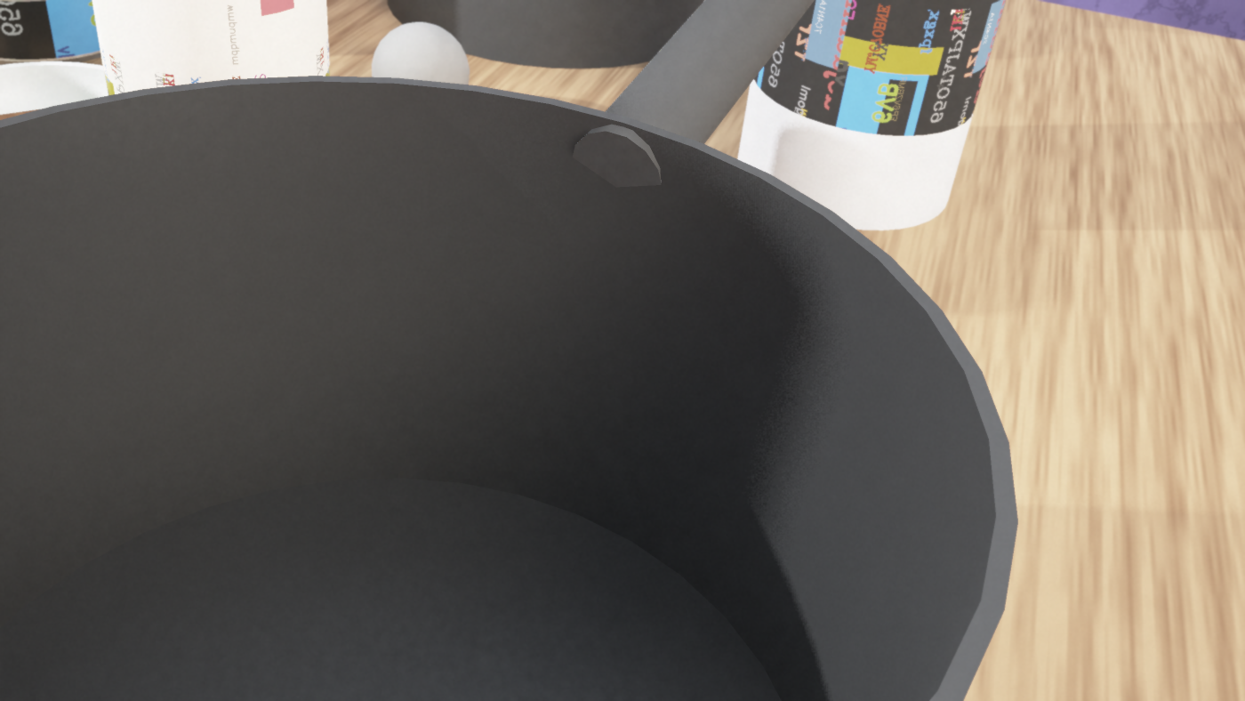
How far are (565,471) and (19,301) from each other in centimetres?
13.3

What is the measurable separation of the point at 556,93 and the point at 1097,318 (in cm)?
25.1

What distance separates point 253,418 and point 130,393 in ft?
0.105

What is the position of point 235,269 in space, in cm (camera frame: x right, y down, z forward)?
(-8.8, -1.8, 27.2)

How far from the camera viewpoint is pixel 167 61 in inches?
13.21

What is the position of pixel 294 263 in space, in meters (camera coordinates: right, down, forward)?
(-0.076, -0.020, 0.277)

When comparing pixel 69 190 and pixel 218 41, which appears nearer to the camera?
pixel 69 190

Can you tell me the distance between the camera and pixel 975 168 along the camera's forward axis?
518 mm

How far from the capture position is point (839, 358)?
0.763 ft

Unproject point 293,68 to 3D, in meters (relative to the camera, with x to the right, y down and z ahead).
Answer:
(-0.097, -0.082, 0.351)

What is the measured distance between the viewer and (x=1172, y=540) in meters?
0.336

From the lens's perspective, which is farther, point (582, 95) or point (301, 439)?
point (582, 95)

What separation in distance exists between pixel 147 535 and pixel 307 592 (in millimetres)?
44

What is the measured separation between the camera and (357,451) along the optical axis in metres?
0.313

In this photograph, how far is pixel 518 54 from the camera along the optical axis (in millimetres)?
558

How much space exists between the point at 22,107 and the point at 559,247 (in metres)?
0.283

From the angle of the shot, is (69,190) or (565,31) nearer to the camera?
(69,190)

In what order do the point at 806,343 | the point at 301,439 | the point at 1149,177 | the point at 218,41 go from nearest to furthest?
the point at 806,343 → the point at 301,439 → the point at 218,41 → the point at 1149,177

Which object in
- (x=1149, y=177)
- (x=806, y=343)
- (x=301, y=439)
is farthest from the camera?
(x=1149, y=177)

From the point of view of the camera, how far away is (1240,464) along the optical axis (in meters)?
0.367

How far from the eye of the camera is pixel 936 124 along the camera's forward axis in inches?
17.47

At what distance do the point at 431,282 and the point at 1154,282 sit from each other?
0.298m

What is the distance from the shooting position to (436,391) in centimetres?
30.4
